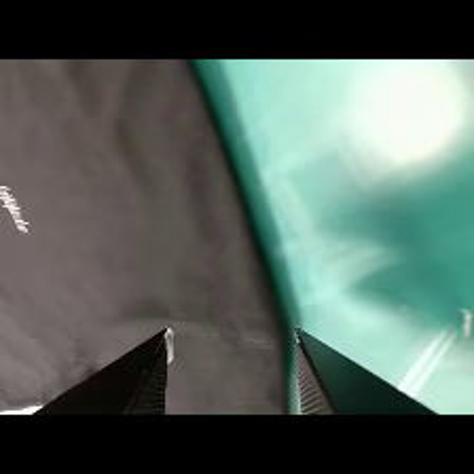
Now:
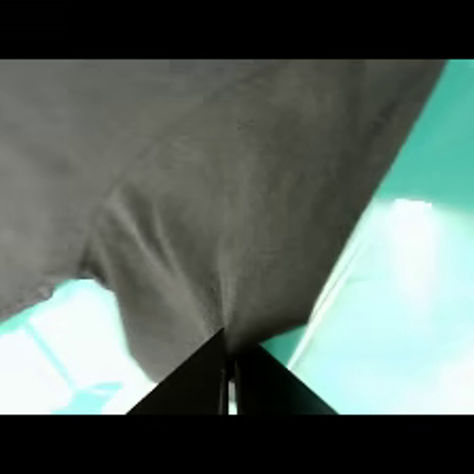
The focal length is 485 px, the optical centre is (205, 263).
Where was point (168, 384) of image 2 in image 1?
on the gripper
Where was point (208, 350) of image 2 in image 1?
on the gripper
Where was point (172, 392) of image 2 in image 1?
on the gripper
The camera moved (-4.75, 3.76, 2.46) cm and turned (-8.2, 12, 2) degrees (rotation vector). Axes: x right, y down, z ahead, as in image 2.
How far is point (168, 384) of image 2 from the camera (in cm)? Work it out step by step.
In image 1: it moves with the camera, so can't triangulate
Estimated depth ≈ 12.2 cm
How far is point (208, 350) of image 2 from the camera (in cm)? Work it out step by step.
In image 1: it moves with the camera, so can't triangulate
Estimated depth ≈ 14.5 cm
